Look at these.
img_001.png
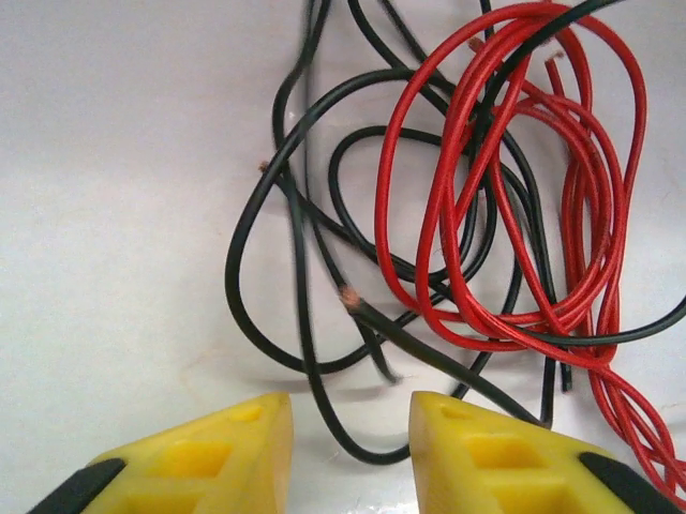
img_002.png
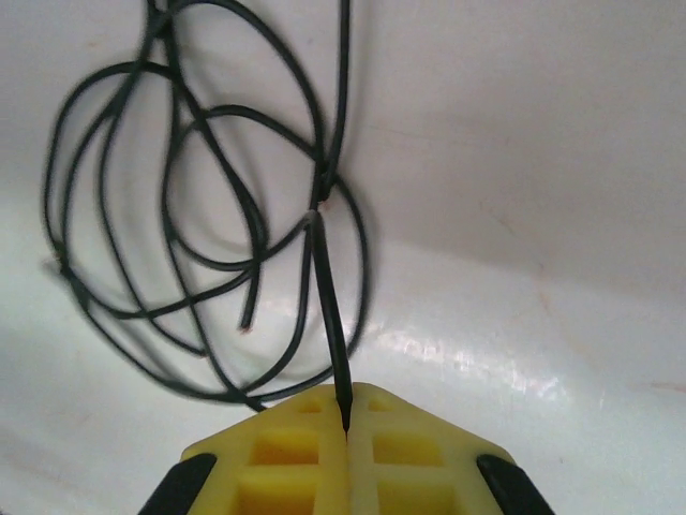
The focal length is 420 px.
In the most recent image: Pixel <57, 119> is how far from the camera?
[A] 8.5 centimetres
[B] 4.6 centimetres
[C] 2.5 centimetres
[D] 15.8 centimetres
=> [D]
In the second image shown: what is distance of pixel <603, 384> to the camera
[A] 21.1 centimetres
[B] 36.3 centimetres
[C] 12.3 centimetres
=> [C]
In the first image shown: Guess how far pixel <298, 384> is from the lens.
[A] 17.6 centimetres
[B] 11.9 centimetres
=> [B]
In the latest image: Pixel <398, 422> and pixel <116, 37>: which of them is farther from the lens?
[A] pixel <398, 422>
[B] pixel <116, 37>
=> [B]
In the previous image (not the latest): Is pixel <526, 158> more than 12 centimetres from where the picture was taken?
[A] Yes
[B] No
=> [A]
